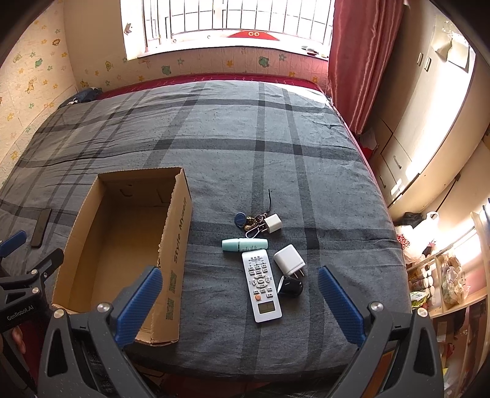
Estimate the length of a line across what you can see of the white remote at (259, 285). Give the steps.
Physical span ≈ 4.7 cm
Edge pixels: (248, 288), (274, 282)
Span in pixels = √((274 − 248)² + (288 − 282)²) = 27 px
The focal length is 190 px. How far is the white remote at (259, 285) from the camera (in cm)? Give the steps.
Depth = focal length × physical span / span in pixels = 190 × 4.7 / 27 = 33.1 cm
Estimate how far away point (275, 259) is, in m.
0.346
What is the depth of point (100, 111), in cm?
72.6
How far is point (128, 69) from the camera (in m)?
0.947
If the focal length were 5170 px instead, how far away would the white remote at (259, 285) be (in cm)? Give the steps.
Depth = focal length × physical span / span in pixels = 5170 × 4.7 / 27 = 900.0 cm
